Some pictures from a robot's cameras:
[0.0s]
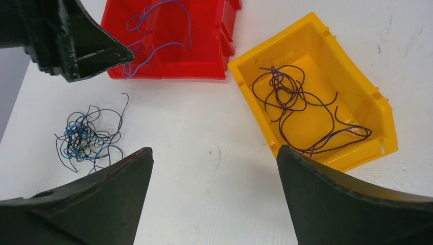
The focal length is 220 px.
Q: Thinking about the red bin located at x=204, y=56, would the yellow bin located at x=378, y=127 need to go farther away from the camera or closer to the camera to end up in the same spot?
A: farther
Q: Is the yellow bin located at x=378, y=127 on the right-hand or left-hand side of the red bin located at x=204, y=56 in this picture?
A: right
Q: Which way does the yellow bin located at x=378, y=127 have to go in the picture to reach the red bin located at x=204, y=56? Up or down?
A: up
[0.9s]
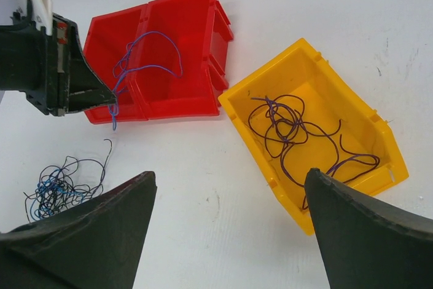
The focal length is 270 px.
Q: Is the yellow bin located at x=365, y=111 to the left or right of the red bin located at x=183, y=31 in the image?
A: right
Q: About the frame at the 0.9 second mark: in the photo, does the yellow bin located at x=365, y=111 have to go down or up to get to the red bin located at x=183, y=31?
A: up
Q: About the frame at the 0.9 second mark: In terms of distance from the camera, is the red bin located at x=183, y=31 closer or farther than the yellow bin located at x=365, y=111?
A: farther
